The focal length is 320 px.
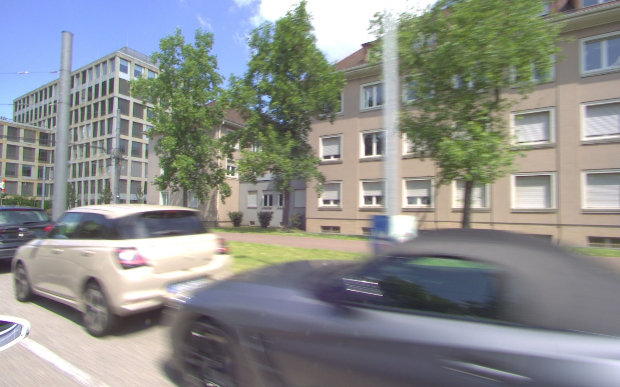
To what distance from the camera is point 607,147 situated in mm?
16849

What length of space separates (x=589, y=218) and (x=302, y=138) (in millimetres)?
16967

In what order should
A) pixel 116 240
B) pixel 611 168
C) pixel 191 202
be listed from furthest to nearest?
pixel 191 202 > pixel 611 168 > pixel 116 240

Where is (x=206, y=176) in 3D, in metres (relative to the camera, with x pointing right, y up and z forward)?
(-8.73, 1.85, 26.66)

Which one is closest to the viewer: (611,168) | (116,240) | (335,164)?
(116,240)

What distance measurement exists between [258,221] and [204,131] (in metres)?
9.76

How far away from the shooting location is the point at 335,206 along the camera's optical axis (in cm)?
2511

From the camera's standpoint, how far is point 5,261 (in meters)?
8.34

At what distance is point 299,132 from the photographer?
19.7m

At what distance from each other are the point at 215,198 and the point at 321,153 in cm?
1145

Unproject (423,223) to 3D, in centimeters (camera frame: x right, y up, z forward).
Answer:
(769, -156, 2163)

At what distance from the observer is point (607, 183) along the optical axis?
1694cm

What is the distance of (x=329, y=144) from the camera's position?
85.0ft

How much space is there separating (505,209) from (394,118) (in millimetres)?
17734

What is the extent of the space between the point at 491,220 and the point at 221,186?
66.8ft

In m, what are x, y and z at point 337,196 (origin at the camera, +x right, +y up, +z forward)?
(2.14, 0.20, 25.33)

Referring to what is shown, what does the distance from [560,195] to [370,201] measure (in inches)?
525

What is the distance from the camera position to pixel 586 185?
1725 centimetres

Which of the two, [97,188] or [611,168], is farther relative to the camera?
[97,188]

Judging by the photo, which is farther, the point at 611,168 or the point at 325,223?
the point at 325,223

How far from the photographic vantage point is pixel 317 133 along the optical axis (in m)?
26.3

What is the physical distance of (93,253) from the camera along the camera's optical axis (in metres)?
3.69

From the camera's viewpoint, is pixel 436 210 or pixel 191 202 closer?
pixel 436 210
